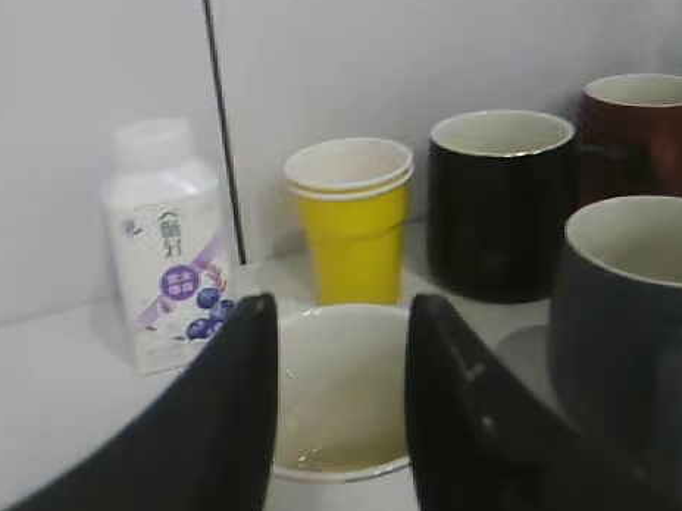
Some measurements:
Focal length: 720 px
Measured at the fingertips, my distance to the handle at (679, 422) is 0.180 m.
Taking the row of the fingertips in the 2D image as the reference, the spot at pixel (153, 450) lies below it.
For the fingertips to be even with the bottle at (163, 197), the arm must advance 0.222 m.
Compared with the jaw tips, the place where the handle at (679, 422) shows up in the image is lower.
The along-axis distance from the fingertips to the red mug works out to 0.326 m.
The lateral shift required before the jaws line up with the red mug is 0.199 m to the right.
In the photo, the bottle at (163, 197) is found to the left of the gripper.
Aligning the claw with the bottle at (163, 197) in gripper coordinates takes 0.081 m to the left and 0.074 m down.
